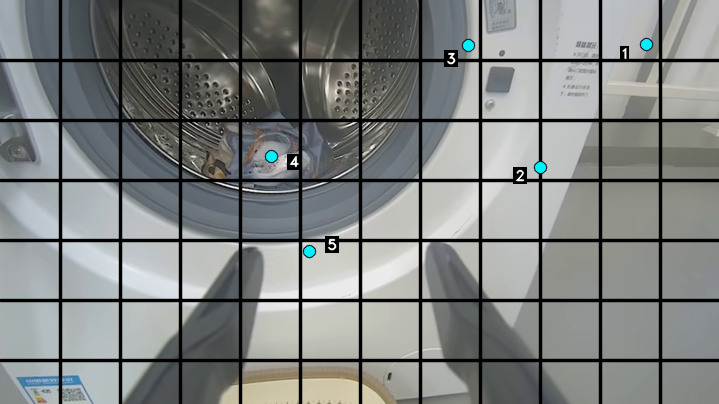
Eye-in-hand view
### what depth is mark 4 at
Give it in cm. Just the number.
48.7

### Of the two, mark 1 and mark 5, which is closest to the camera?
mark 5

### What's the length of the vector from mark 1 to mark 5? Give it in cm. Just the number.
142.7

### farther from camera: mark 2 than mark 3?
yes

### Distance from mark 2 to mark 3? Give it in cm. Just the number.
13.6

